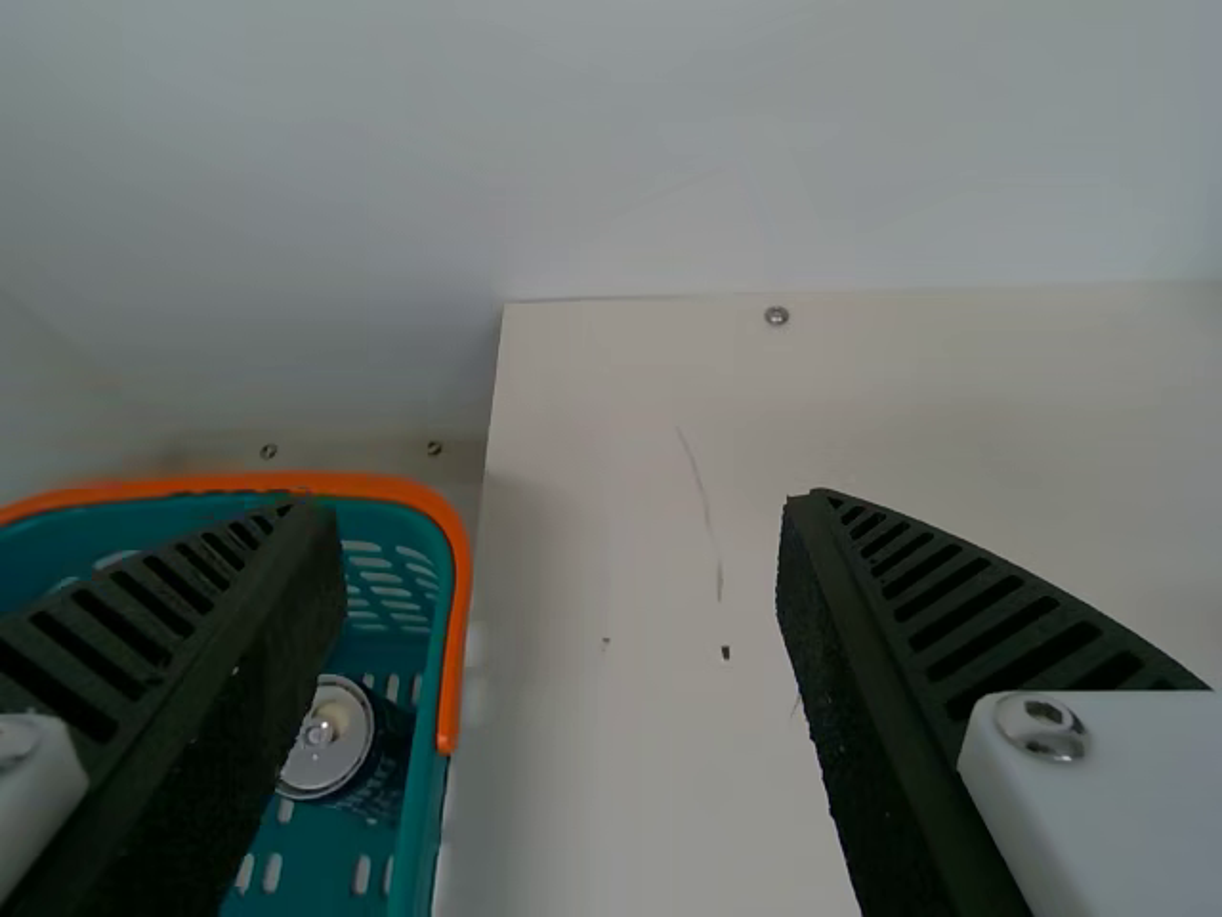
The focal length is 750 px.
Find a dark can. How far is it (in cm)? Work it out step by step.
Position in the image: (350, 755)
Edge pixels: (336, 806), (366, 688)
Size in the image = √((366 − 336)² + (806 − 688)²) = 122 px
Real size ≈ 5.4 cm
Depth = focal length × real size / size in the image = 750 × 5.4 / 122 = 33.2 cm
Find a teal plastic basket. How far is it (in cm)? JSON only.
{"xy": [316, 860], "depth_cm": 44.7}
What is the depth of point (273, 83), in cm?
34.9
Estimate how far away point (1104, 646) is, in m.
0.08
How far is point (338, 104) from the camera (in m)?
0.36
